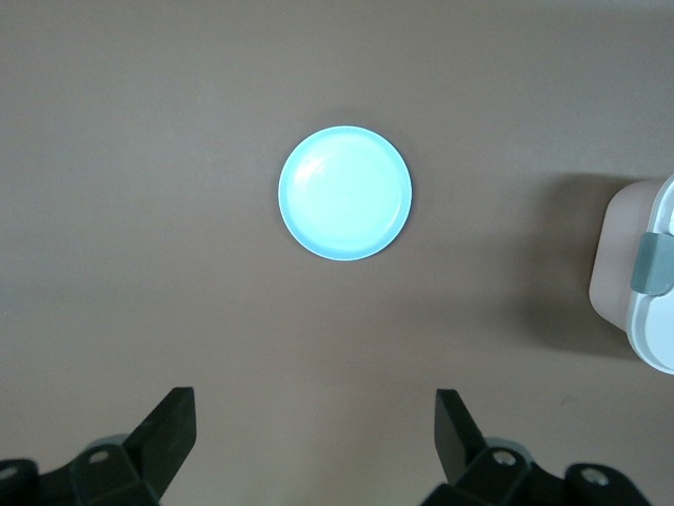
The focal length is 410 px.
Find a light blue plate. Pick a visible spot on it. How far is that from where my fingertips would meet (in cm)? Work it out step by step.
Where the fingertips would meet: pixel (314, 412), depth ≈ 16.4 cm
Light blue plate: pixel (344, 187), depth ≈ 57.8 cm
Ahead = object depth - fingertip depth = 57.8 - 16.4 = 41.4 cm
Right of the fingertips ≈ 1.7 cm
Down from the fingertips ≈ -16.2 cm
Distance = √(ahead² + right² + down²) = √(41.4² + 1.7² + (-16.2)²) = 44.5 cm
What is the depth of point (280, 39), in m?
0.56
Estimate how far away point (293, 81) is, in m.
0.57
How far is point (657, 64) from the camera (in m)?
0.54
